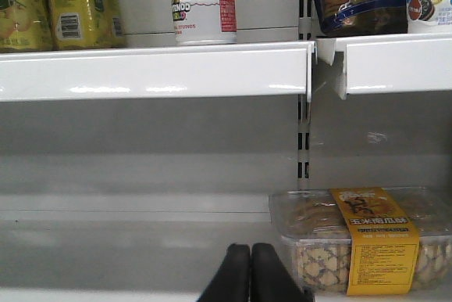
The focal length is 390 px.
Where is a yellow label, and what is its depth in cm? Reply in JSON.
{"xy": [386, 239], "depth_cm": 42.4}
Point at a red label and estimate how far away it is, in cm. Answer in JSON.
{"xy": [229, 21], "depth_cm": 31.8}
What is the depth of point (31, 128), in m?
0.68
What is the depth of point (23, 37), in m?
0.43
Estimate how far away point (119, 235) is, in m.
0.66
